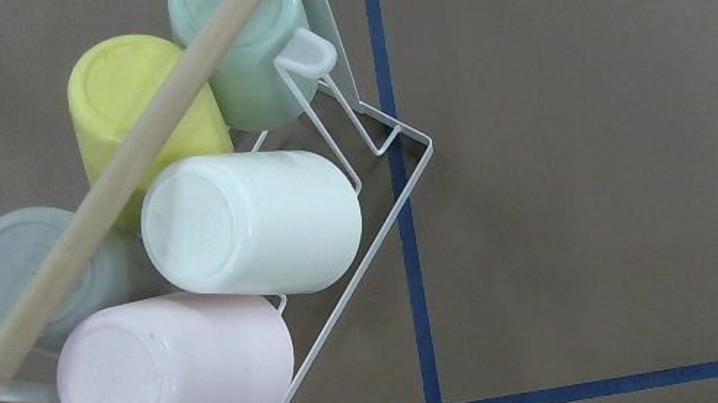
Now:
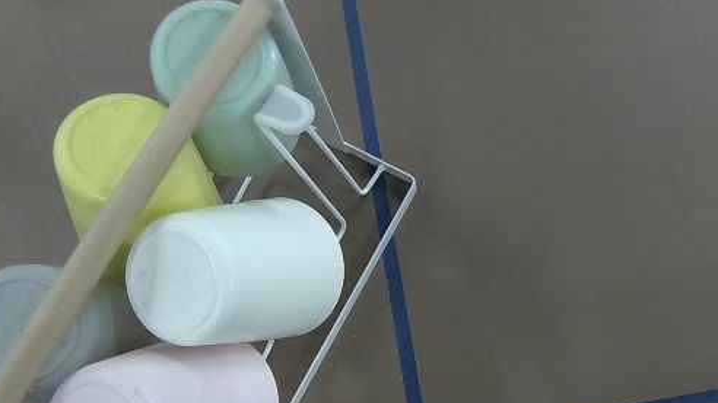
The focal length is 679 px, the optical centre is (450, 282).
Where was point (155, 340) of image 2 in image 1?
[170, 289]
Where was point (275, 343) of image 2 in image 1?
[288, 300]
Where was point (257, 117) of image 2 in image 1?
[277, 61]
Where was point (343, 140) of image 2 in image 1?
[359, 100]
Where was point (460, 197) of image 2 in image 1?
[477, 160]
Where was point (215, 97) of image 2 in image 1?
[235, 37]
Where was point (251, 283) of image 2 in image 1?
[270, 231]
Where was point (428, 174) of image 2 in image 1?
[445, 137]
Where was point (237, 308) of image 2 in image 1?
[255, 255]
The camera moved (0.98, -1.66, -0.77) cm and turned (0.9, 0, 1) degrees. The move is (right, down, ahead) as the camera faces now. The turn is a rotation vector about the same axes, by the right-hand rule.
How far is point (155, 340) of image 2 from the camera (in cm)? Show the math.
In image 1: (170, 289)
Lens distortion: small
Without the rotation = (170, 289) rotated by (-0.9, 0, -1) degrees = (170, 305)
Disparity in y = 305 − 340 = -35 px
Pixels from centre = 305 − 282 = 23 px
Depth = (focal length × move down − pixels from centre × move ahead) ÷ disparity = (679 × (-1.66) − 23 × (-0.77)) ÷ (-35) = (-1127.14 − (-17.71)) ÷ (-35) = -1109.43 ÷ (-35) = 31.7 cm
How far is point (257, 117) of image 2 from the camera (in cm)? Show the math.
In image 1: (277, 61)
Lens distortion: small
Without the rotation = (277, 61) rotated by (-0.9, 0, -1) degrees = (274, 76)
Disparity in y = 76 − 117 = -41 px
Pixels from centre = 76 − 282 = -206 px
Depth = (focal length × move down − pixels from centre × move ahead) ÷ disparity = (679 × (-1.66) − (-206) × (-0.77)) ÷ (-41) = (-1127.14 − 158.62) ÷ (-41) = -1285.76 ÷ (-41) = 31.4 cm
